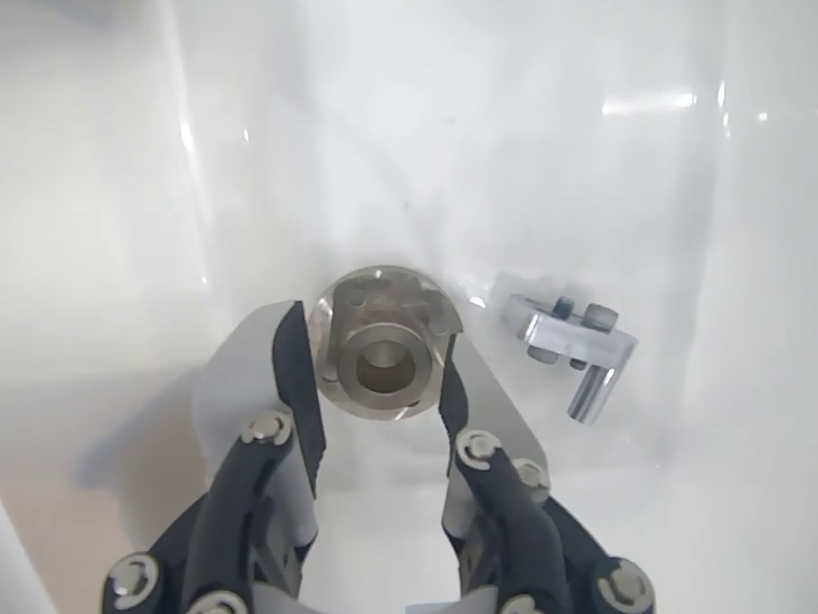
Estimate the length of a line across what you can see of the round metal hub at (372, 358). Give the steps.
True size ≈ 4.9 cm
Opposite edges: (353, 413), (405, 267)
Size in pixels = √((405 - 353)² + (413 - 267)²) = 155 px
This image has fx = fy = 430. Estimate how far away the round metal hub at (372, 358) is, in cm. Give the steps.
Depth = focal length × true size / size in pixels = 430 × 4.9 / 155 = 13.6 cm
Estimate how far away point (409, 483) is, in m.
0.170
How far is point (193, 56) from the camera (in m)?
0.125
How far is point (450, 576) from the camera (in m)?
0.186
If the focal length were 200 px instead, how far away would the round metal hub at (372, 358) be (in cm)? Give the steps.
Depth = focal length × true size / size in pixels = 200 × 4.9 / 155 = 6.3 cm
